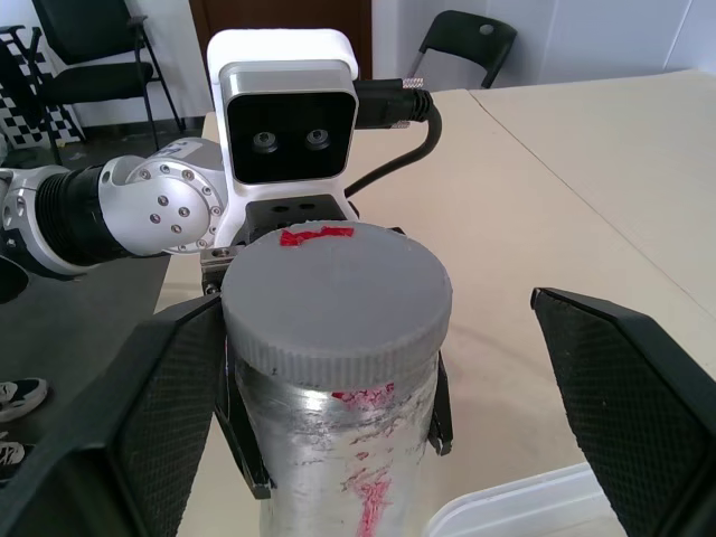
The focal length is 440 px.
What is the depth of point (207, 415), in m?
0.082
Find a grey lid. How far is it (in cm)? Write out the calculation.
Pixel: (329, 312)
Endpoints: (224, 305), (450, 305)
Apparent size = 450 - 224 = 226 px
Physical size ≈ 4.5 cm
Depth = focal length * physical size / apparent size = 440 * 4.5 / 226 = 8.8 cm
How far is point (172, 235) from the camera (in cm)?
23.7
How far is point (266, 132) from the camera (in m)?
0.142
